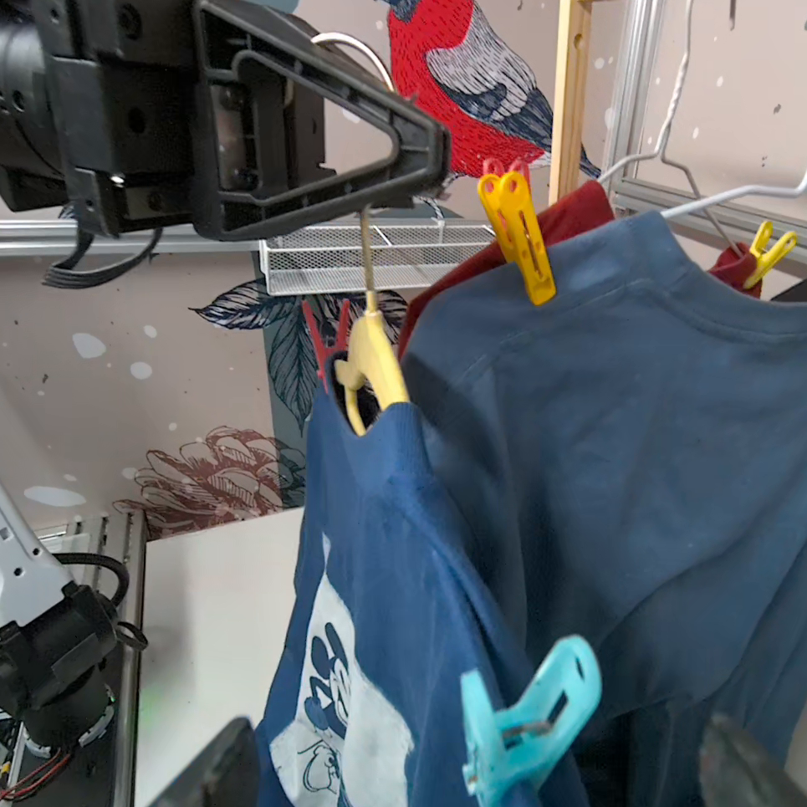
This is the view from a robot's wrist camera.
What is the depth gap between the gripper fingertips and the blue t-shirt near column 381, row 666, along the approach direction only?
98 mm
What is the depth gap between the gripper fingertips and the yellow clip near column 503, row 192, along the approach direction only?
191 mm
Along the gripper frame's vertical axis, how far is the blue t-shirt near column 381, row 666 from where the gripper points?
down: 94 mm
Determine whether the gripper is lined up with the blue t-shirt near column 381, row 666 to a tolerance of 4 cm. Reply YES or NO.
NO
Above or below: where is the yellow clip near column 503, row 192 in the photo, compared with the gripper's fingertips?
above
